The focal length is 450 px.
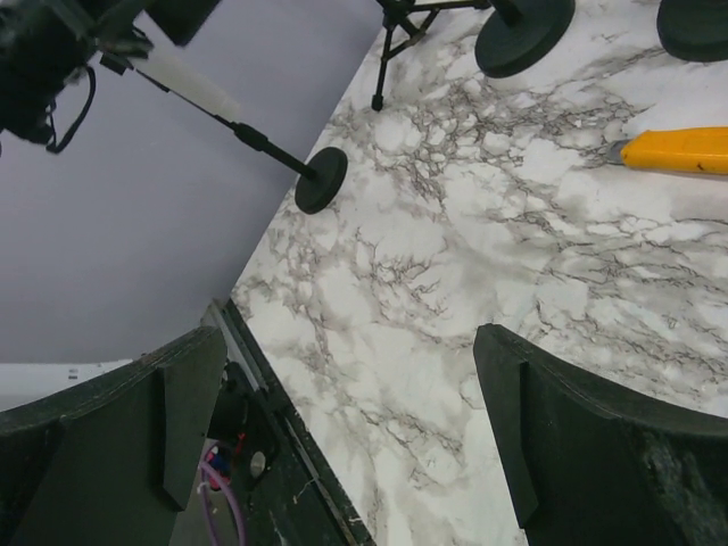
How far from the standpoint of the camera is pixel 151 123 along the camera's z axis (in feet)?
2.207

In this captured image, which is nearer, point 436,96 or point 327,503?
point 327,503

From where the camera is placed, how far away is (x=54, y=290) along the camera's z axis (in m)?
0.693

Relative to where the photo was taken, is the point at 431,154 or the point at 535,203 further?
the point at 431,154

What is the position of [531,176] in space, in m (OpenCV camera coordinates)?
(0.148, -0.089, 0.401)

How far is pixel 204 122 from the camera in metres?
0.706

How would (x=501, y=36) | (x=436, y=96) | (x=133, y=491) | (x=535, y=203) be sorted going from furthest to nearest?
(x=436, y=96), (x=501, y=36), (x=535, y=203), (x=133, y=491)

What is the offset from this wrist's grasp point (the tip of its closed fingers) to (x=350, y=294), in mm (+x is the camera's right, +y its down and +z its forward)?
(-13, 2, 384)

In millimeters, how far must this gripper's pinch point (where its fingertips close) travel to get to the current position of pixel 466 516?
253

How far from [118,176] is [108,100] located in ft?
0.359

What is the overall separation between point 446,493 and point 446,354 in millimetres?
113

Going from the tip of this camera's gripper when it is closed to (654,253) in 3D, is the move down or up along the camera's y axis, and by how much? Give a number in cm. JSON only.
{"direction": "up", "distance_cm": 3.5}

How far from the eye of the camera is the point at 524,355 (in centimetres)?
10.8

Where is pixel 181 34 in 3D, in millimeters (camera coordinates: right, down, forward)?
(-155, -202, 370)

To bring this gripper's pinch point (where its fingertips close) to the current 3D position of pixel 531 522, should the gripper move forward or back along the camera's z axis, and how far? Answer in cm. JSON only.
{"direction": "back", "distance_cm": 4.9}

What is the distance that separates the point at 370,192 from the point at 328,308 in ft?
0.524

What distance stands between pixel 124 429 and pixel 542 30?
19.51 inches

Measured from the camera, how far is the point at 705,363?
0.848 feet

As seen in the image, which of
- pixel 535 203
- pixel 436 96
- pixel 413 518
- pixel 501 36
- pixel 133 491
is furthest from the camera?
pixel 436 96

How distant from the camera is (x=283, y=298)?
0.643 metres

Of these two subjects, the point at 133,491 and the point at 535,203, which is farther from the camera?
the point at 535,203

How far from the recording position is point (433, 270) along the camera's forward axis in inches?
17.58

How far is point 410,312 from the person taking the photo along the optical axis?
1.476 feet

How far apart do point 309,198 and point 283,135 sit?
17.8 centimetres

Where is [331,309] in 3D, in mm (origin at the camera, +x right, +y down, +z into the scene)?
(-43, 42, 549)

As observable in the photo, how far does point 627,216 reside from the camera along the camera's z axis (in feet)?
1.061

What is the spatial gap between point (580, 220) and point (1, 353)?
83.3 cm
